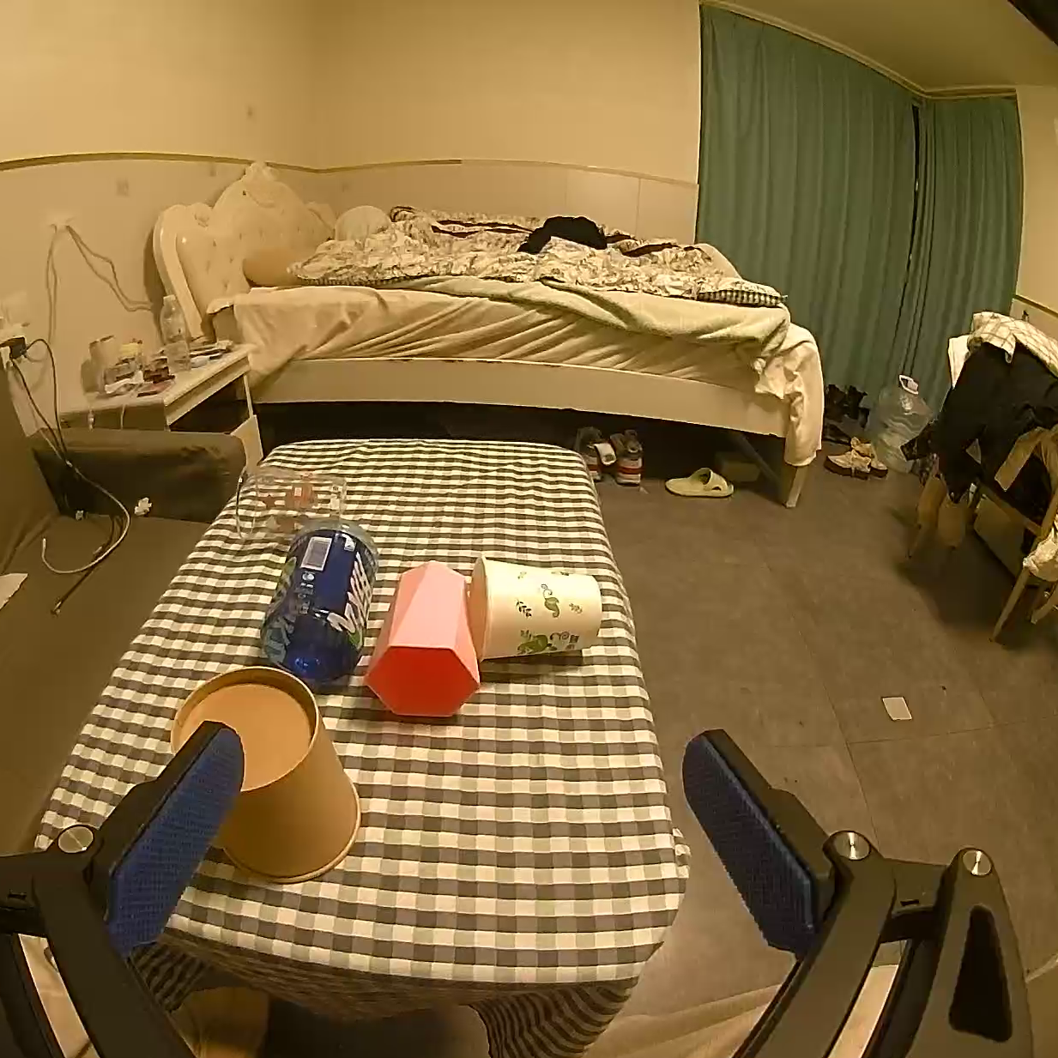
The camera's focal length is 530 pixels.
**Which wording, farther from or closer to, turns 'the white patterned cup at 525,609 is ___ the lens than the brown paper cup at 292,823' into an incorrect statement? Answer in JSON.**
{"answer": "closer to"}

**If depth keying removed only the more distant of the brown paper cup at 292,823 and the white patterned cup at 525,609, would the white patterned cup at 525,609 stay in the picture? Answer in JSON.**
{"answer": "no"}

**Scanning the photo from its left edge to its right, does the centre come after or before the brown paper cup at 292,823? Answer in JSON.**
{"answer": "after"}

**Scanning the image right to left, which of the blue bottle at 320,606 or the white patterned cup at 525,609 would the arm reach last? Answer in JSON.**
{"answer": "the blue bottle"}

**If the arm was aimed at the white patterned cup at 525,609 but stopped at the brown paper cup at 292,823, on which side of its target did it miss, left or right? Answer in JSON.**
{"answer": "left"}

